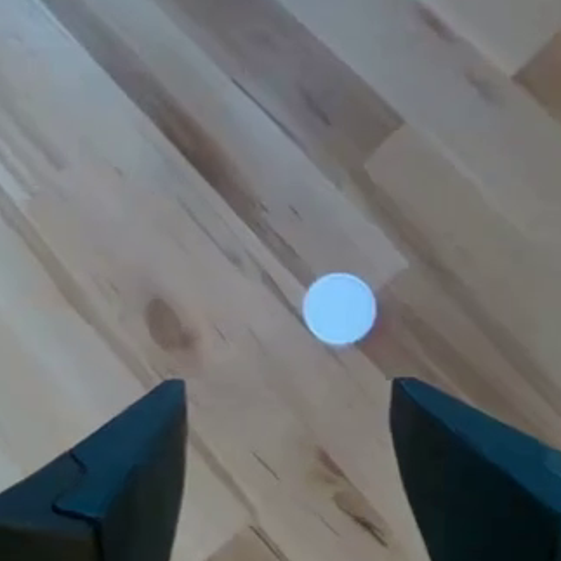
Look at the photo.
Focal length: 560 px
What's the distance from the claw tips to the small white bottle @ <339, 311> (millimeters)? approx. 101 millimeters
